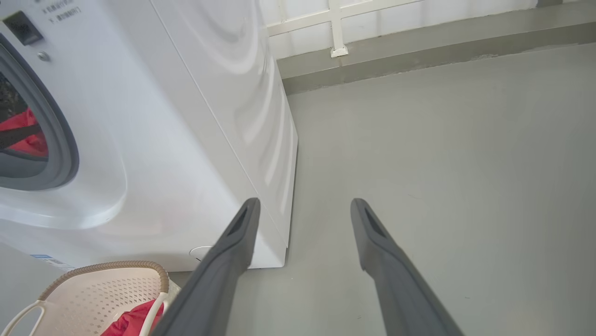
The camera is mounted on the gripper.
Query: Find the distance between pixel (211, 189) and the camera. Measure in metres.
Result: 0.256
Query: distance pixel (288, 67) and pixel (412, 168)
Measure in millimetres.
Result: 604
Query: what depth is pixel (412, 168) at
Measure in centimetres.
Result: 52.5
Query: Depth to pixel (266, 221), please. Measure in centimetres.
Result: 35.8
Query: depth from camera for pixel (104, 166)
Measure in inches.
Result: 10.5
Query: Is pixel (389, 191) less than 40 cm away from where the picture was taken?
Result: no
